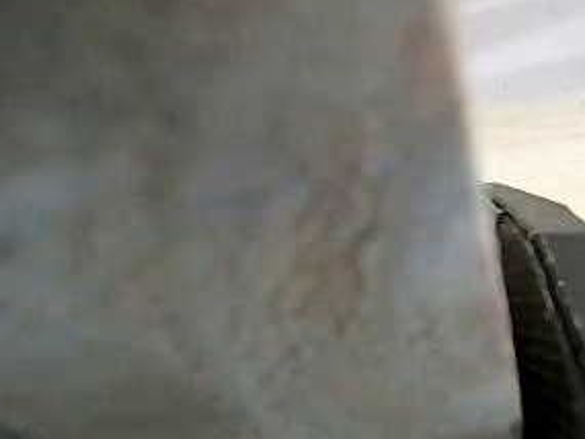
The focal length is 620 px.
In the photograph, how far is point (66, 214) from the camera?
5.0cm

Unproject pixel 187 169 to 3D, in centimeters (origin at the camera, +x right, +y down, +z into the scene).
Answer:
(-0.8, -0.4, 4.9)

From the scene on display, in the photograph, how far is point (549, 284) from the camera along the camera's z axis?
0.06 metres

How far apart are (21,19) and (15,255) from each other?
0.064 feet

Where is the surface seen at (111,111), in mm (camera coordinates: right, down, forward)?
(-13, -8, 46)

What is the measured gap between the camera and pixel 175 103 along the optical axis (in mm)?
46

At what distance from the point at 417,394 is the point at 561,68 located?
15.0 cm

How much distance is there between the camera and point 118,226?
0.169 ft

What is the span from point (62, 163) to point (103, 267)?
10 millimetres

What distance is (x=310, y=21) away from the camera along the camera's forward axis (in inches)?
1.69

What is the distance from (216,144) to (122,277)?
0.049 ft

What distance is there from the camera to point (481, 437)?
0.203 feet

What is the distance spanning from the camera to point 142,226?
0.170 ft

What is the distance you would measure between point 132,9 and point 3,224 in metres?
0.02

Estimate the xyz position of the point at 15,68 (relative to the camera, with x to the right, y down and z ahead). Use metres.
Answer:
(-0.019, -0.010, 0.043)

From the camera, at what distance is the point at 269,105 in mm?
46

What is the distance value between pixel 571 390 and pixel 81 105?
1.91 inches

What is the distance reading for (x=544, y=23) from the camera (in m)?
0.19
